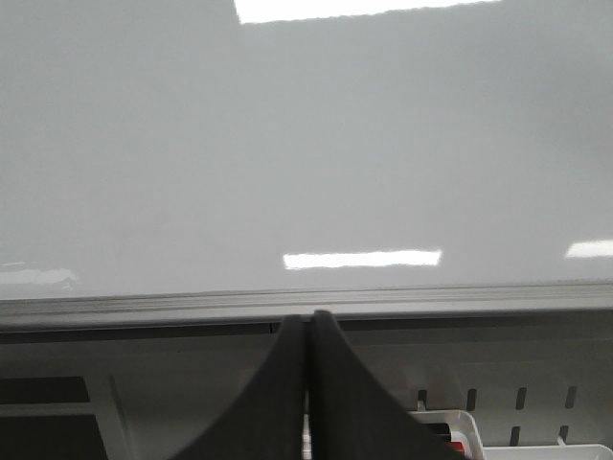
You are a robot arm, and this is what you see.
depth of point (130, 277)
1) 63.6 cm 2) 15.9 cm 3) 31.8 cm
3
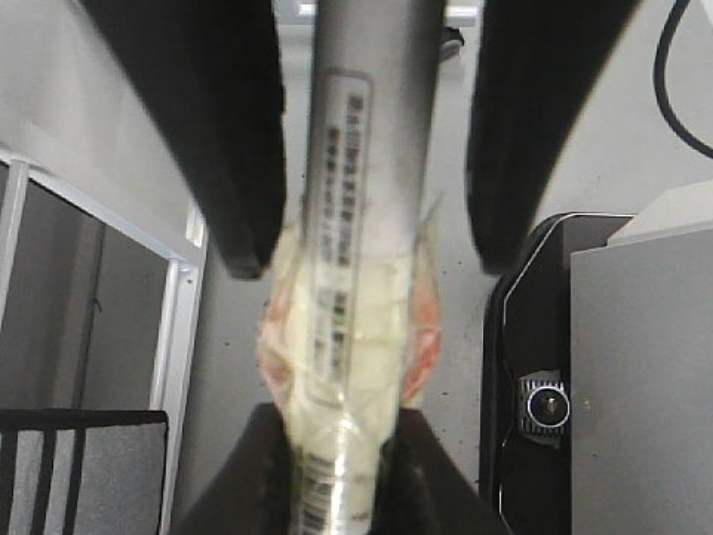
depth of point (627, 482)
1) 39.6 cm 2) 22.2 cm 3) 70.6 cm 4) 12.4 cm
3
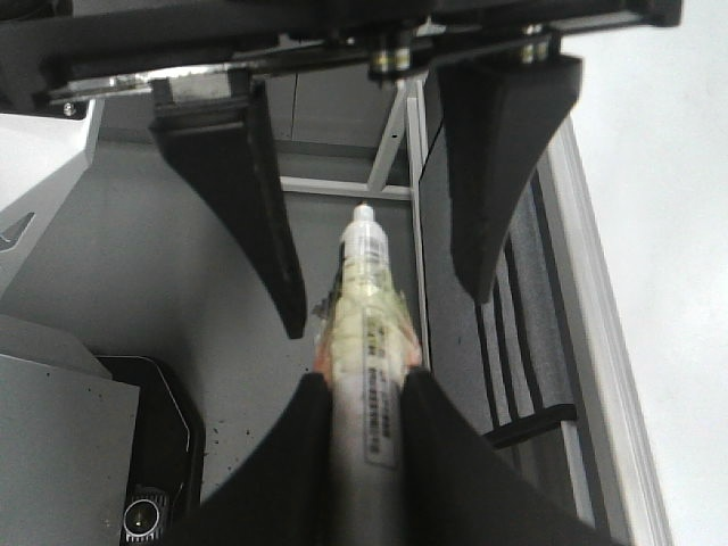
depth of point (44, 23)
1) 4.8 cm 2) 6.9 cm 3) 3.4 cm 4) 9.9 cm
4
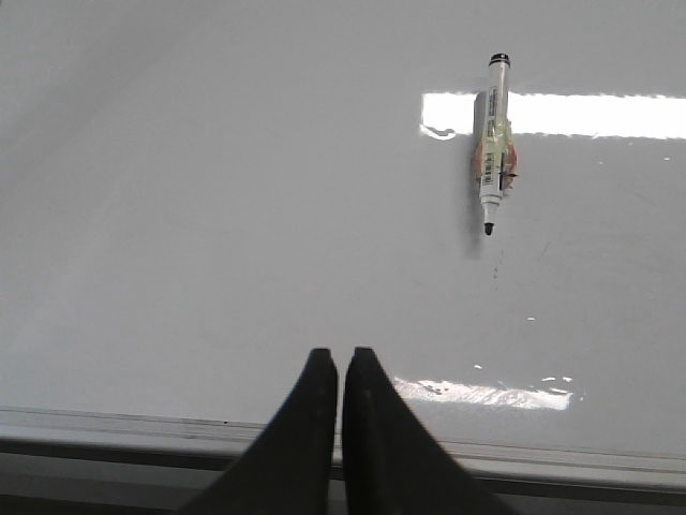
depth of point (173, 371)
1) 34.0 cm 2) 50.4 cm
1
